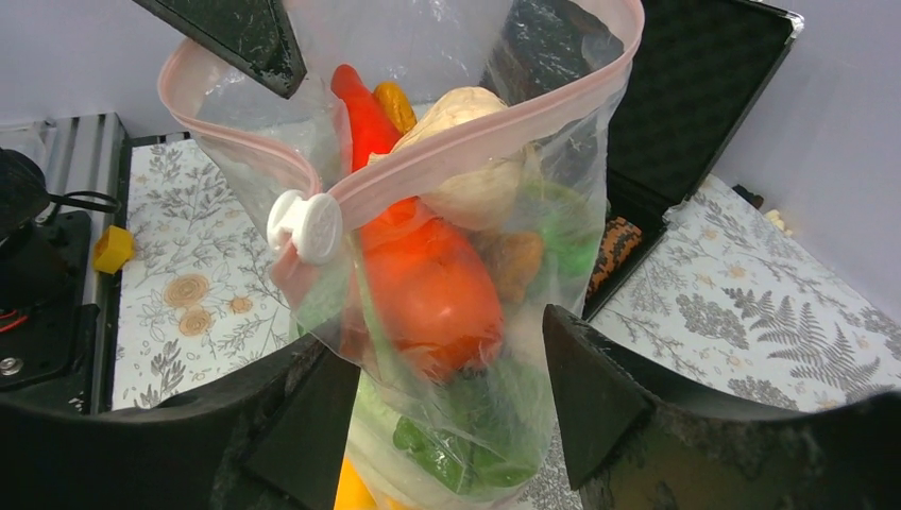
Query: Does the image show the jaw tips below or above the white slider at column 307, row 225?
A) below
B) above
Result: A
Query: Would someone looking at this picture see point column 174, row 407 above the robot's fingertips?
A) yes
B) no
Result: B
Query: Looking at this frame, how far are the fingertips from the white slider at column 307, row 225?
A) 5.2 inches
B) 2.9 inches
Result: B
